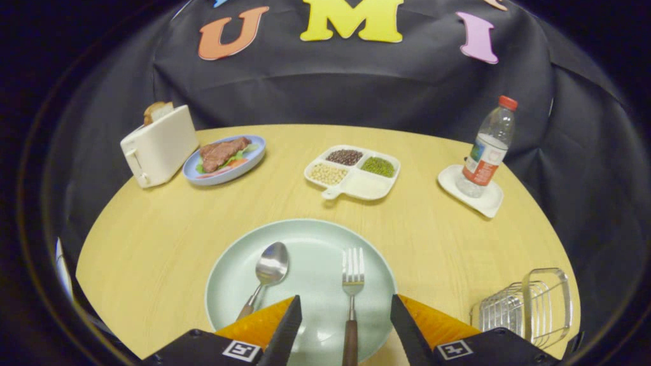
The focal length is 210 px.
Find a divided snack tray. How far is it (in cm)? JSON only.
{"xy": [352, 171], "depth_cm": 36.8}
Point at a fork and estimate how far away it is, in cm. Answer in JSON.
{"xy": [351, 322], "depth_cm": 16.9}
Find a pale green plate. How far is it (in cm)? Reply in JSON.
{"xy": [314, 242], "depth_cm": 24.9}
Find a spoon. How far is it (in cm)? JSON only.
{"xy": [266, 274], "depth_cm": 20.4}
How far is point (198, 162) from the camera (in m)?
0.361
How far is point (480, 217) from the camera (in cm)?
31.5
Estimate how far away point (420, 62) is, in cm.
49.4
